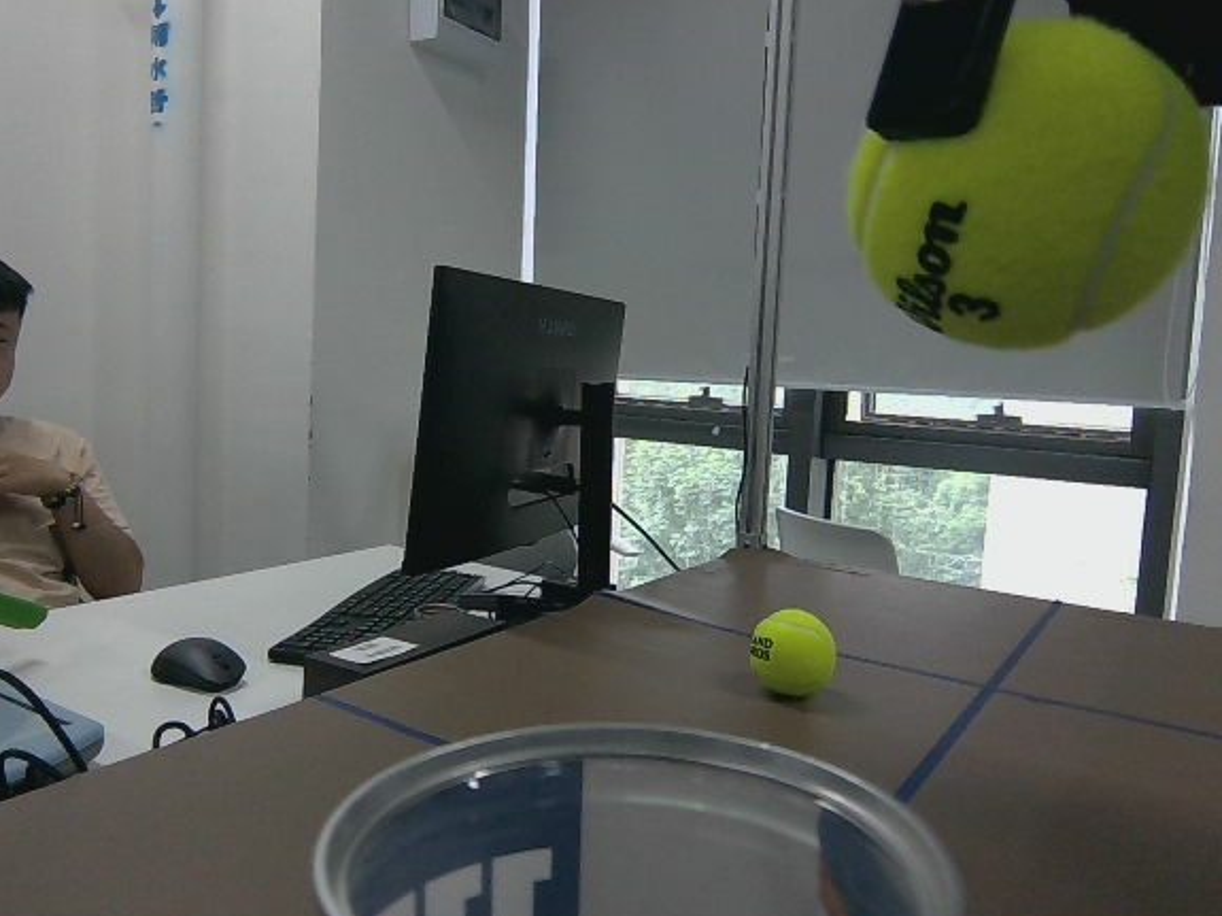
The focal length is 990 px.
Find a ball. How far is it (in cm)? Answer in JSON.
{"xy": [789, 645], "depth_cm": 77.8}
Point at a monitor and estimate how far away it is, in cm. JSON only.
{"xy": [521, 353], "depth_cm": 114.0}
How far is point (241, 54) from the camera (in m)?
2.40
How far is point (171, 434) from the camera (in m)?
2.48
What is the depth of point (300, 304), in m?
2.33
